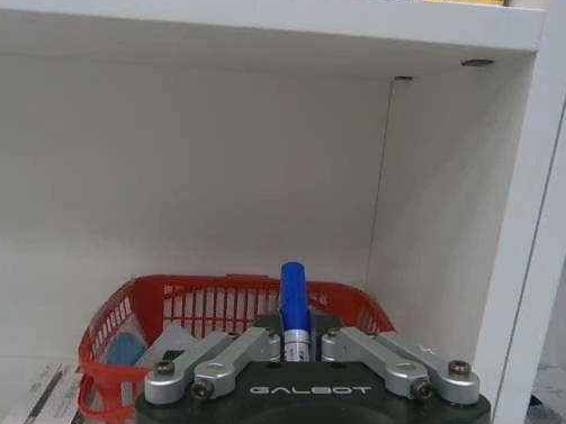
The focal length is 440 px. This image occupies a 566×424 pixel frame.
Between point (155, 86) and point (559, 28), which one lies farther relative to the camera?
point (155, 86)

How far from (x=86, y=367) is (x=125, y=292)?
126mm

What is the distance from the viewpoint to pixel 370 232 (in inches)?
18.69

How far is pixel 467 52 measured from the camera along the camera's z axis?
0.225 meters

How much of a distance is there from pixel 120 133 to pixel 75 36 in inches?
7.15

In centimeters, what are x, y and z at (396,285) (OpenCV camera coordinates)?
(10.0, 6.5, 38.7)

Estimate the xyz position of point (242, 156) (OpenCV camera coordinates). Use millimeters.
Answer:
(-41, -56, 447)

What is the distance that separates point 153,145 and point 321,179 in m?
0.173

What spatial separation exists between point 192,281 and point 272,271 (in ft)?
0.283

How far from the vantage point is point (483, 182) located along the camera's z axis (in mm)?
249

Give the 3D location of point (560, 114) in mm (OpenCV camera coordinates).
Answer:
(133, -47, 213)

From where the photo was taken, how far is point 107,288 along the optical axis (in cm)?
47.3

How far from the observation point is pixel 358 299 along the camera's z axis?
45.3 cm

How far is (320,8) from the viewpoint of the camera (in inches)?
7.75

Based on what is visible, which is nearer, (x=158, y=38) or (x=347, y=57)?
(x=158, y=38)

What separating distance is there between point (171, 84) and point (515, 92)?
0.310 metres

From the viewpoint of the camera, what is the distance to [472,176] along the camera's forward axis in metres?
0.262

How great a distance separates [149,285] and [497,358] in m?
0.328

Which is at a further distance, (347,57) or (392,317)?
(392,317)

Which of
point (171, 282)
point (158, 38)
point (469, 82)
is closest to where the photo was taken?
point (158, 38)

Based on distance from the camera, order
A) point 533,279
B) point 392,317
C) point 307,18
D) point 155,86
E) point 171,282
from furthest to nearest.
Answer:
point 171,282 → point 155,86 → point 392,317 → point 533,279 → point 307,18

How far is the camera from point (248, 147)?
446mm

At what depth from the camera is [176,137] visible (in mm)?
439
